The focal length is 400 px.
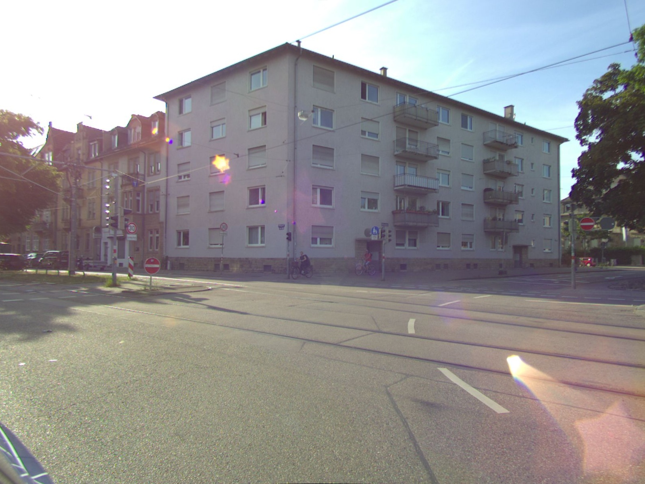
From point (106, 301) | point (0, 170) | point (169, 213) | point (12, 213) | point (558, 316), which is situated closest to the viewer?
point (558, 316)

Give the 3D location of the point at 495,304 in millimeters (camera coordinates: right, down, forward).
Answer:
(4859, 1700, 11274)

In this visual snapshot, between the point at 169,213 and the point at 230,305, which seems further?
the point at 169,213

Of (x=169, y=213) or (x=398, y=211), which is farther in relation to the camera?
(x=169, y=213)

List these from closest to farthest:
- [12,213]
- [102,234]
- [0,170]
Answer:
[0,170] < [12,213] < [102,234]

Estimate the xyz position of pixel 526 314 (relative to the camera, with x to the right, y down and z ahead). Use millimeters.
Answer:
(4865, 1681, 9547)

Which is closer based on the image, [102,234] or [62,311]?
[62,311]

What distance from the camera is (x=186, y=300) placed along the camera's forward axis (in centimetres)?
1211

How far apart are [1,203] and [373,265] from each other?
2786 cm

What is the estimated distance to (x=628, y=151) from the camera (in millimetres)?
23911

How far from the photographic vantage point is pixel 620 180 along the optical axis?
24.8m

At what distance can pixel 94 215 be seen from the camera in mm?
45296

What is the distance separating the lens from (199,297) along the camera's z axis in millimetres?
12667

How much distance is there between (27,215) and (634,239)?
85705 mm

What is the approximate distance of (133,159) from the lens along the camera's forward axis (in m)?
40.5

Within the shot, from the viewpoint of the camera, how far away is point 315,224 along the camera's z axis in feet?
96.0

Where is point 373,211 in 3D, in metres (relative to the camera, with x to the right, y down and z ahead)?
(4.11, -2.44, 32.54)

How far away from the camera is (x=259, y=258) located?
96.6 ft

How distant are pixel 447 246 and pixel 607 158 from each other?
18072 millimetres

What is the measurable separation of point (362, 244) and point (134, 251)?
23.4 m

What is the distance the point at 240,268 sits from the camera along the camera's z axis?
1206 inches

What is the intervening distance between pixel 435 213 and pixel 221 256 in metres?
18.3

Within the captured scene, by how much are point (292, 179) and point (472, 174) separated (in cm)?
2048
